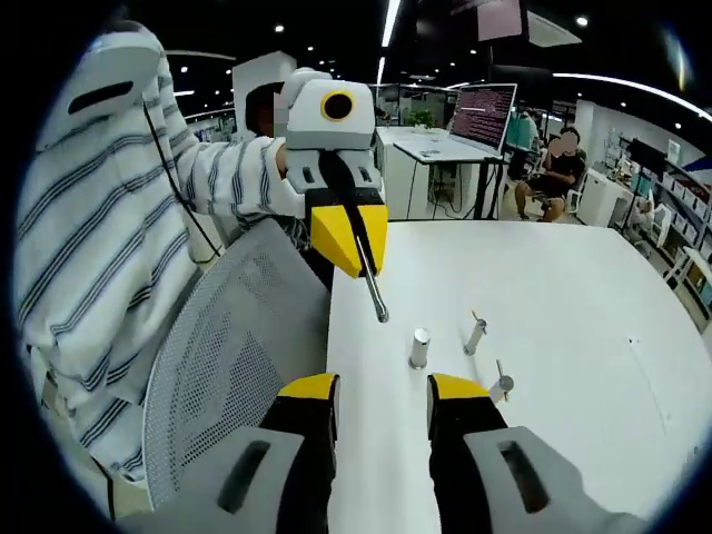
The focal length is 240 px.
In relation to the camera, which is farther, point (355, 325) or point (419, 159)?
point (419, 159)

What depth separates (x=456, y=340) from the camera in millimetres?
316

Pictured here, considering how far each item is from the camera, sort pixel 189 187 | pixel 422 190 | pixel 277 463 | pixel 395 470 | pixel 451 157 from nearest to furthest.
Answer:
pixel 277 463 < pixel 395 470 < pixel 189 187 < pixel 451 157 < pixel 422 190

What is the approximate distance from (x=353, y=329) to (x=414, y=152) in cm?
51.2

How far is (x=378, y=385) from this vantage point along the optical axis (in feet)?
0.89

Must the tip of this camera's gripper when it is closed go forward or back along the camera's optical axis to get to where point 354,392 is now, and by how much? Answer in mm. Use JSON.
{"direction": "forward", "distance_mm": 141}

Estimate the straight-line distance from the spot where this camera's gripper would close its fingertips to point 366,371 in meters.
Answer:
0.18

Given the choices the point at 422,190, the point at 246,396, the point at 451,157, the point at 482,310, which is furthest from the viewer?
the point at 422,190

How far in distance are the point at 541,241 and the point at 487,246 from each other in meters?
0.19

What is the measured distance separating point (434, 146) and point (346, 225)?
27.03 inches

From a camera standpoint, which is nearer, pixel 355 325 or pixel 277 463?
pixel 277 463

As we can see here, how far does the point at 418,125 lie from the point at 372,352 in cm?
303.9

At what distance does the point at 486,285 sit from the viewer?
0.40 meters

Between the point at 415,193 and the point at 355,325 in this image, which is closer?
the point at 355,325

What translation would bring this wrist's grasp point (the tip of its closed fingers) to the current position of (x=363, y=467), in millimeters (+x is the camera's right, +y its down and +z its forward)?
(-13, 148, 63)

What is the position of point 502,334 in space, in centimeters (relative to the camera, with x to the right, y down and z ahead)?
(20.1, 9.6, 31.6)

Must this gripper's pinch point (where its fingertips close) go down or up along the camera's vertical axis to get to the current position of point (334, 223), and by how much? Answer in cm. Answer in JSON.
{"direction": "up", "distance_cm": 8.9}

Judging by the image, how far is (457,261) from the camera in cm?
46.2

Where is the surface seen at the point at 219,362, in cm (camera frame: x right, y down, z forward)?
(-16.4, 9.7, 20.3)

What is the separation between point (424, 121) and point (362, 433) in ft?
10.34

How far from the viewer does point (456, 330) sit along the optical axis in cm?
33.1

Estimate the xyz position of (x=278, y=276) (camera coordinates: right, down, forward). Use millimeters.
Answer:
(-133, 6, 321)

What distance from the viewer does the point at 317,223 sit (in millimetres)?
132

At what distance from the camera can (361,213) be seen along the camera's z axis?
144 millimetres

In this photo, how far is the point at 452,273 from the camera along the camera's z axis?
17.11 inches

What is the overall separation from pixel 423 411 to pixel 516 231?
542 mm

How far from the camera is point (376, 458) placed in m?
0.20
